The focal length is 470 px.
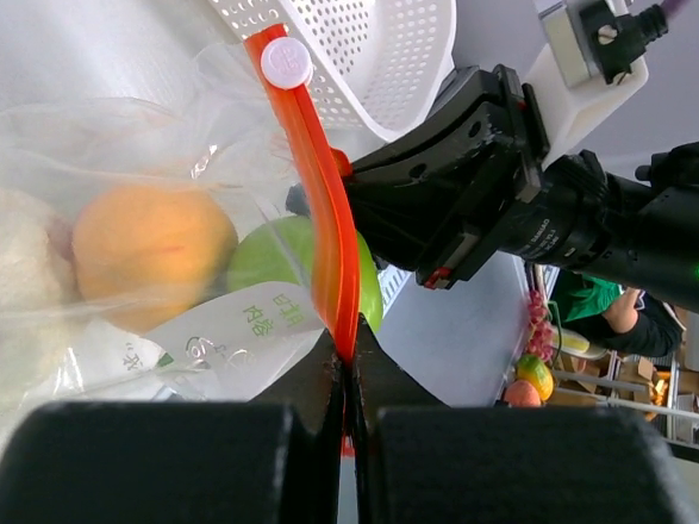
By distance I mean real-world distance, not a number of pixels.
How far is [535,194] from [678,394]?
4960 millimetres

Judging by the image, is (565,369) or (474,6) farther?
(565,369)

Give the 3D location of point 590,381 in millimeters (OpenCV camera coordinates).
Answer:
(2147, 1067, 4148)

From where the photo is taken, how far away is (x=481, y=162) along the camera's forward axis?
0.208m

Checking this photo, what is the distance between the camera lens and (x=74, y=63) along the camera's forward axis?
281 mm

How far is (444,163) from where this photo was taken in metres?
0.213

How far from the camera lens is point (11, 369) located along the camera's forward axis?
24.7 centimetres

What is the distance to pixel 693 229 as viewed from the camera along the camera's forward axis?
0.705ft

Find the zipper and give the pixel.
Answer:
(324,203)

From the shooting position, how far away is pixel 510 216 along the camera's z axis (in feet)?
0.695

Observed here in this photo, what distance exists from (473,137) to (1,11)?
0.260 meters

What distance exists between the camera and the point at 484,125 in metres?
0.199

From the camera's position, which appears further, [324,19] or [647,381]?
[647,381]

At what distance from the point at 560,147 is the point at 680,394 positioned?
496.0 cm

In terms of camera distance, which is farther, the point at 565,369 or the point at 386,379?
the point at 565,369

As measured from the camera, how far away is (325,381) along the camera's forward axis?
9.0 centimetres

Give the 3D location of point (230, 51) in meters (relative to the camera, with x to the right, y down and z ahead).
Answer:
(-0.095, -0.166, 0.367)

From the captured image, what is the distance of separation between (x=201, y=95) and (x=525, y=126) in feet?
0.800
